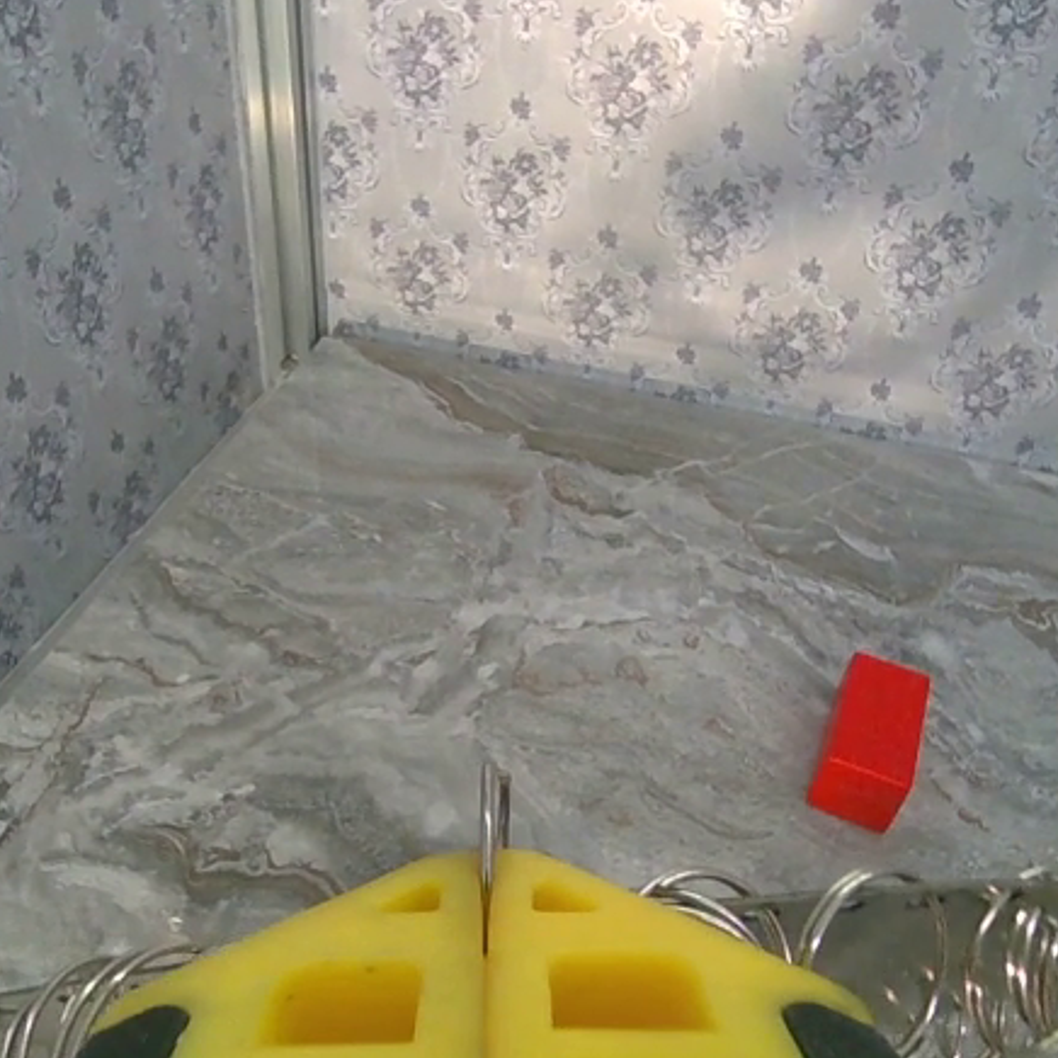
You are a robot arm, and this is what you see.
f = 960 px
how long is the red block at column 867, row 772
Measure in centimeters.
Approx. 6.5 centimeters.
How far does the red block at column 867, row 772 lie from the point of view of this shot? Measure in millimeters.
Approx. 335 millimeters.
